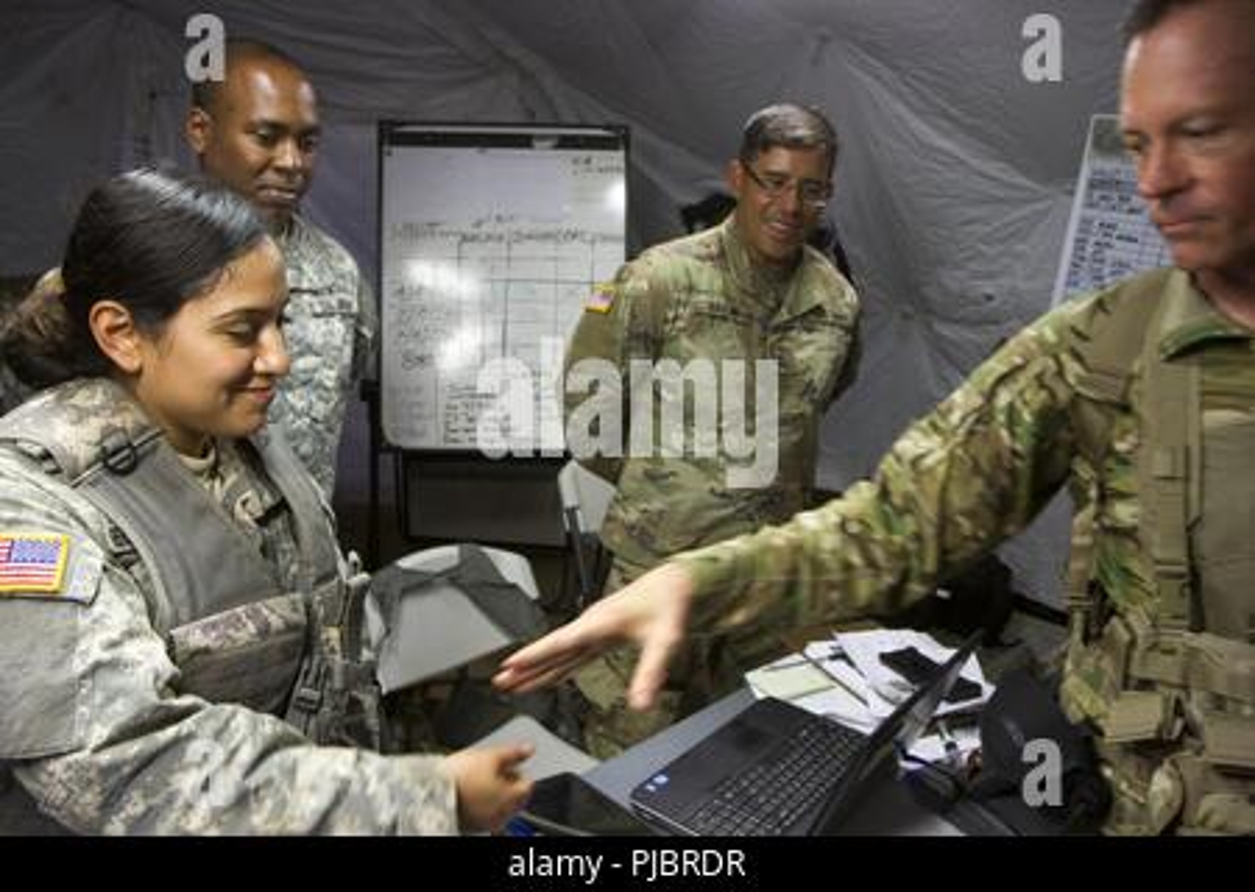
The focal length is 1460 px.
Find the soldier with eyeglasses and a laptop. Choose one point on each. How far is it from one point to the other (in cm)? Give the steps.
Soldier with eyeglasses: pixel (715, 327), depth ≈ 240.1 cm
Laptop: pixel (785, 767), depth ≈ 162.8 cm
Gap across the image ≈ 55.7 cm
Depth gap = 240.1 - 162.8 = 77.3 cm
Straight-line distance = √(gap across the image² + depth gap²) = √(55.7² + 77.3²) = 95.3 cm
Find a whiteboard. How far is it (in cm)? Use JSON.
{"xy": [489, 277], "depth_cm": 381.3}
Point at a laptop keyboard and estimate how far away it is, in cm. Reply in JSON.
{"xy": [779, 784], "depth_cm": 160.1}
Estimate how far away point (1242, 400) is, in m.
1.372
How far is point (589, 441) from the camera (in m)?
2.557
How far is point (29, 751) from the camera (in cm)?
135.1
